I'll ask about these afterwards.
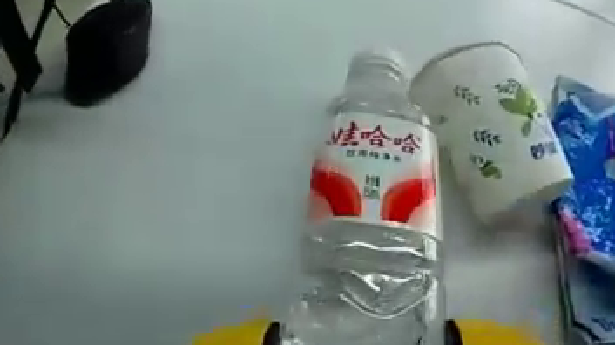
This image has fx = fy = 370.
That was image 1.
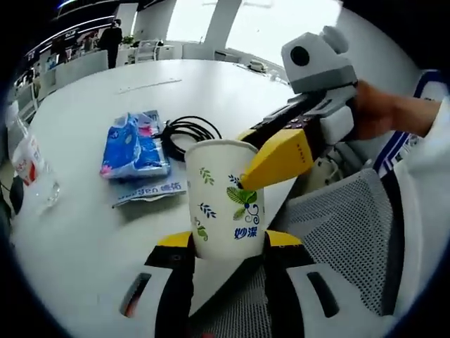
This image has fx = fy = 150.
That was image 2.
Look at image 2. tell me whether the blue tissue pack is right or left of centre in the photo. Left.
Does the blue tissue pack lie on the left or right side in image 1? Right.
